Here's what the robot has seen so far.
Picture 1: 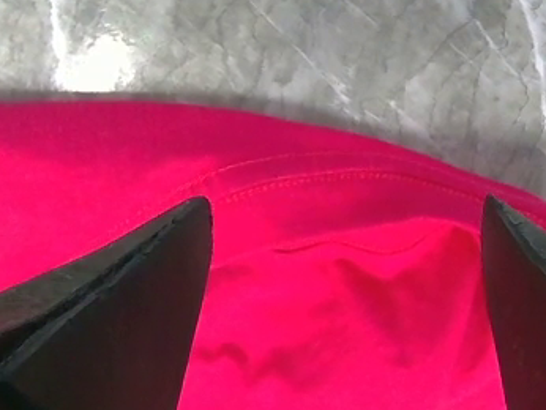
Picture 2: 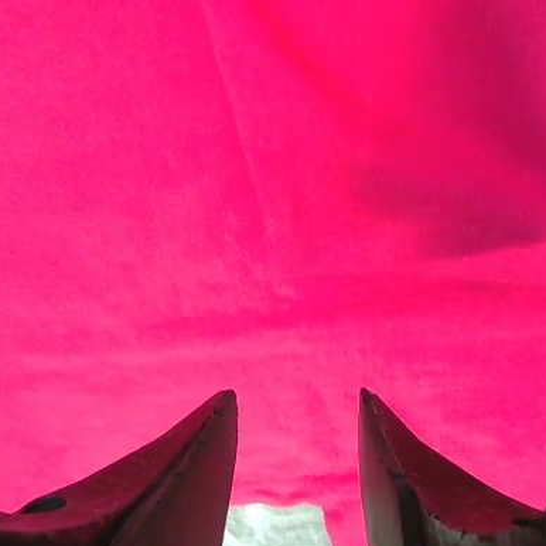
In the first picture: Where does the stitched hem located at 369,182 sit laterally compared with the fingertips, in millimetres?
Looks like 6 millimeters right.

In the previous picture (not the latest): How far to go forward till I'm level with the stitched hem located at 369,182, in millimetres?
Roughly 35 millimeters ahead of the tips.

